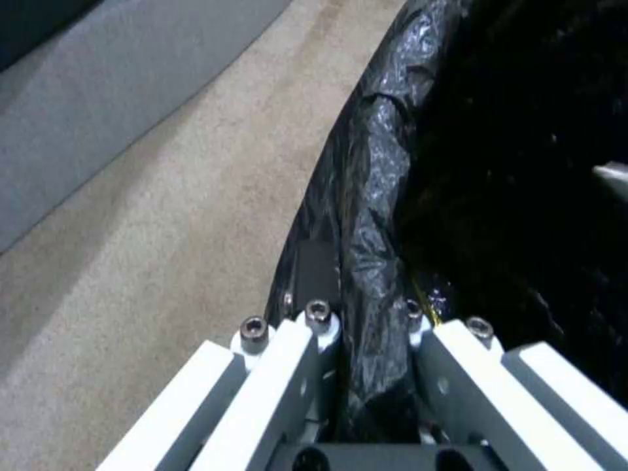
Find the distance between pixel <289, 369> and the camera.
Looks like 3 in.
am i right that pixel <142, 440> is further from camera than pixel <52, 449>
No
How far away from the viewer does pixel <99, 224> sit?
I'd estimate 19 in.
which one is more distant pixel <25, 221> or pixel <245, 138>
Pixel <245, 138> is the more distant one.
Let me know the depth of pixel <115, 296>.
Somewhere near 17 in.
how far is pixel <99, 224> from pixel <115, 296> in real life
Roughly 4 in.
